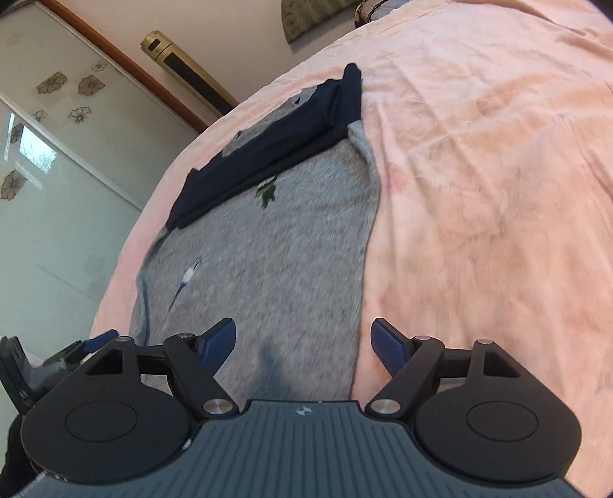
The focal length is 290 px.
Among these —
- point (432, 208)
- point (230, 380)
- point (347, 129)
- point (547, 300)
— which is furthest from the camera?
point (347, 129)

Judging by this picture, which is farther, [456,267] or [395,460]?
[456,267]

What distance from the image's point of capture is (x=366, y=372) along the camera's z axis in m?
0.155

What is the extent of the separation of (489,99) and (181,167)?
0.816 metres

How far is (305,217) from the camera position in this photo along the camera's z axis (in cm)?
26.8

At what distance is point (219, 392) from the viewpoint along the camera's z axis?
0.204 feet

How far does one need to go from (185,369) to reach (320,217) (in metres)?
0.199

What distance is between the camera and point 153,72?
1257mm

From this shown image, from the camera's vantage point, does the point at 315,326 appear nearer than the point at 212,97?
Yes

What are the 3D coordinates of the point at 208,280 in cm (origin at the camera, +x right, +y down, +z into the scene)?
(-11.7, 2.7, 31.9)

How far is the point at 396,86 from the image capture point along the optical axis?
29.0cm

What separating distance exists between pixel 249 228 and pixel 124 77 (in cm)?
167.2

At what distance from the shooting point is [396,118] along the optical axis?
0.835ft

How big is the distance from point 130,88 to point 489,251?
6.029 feet

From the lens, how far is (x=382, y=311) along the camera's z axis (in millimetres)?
169

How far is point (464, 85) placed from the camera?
21.9 centimetres

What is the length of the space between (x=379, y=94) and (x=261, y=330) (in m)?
0.297

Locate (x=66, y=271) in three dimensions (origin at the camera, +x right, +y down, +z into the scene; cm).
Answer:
(-84.0, 4.9, 72.9)

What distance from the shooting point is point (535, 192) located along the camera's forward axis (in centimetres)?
13.8

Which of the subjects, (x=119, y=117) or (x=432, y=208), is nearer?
(x=432, y=208)

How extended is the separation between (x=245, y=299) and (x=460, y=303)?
18.5cm

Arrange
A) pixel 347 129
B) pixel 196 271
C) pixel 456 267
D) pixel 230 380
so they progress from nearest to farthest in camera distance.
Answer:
1. pixel 456 267
2. pixel 230 380
3. pixel 347 129
4. pixel 196 271

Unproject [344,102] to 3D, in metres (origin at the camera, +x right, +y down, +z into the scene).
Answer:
(0.046, -0.196, 0.322)
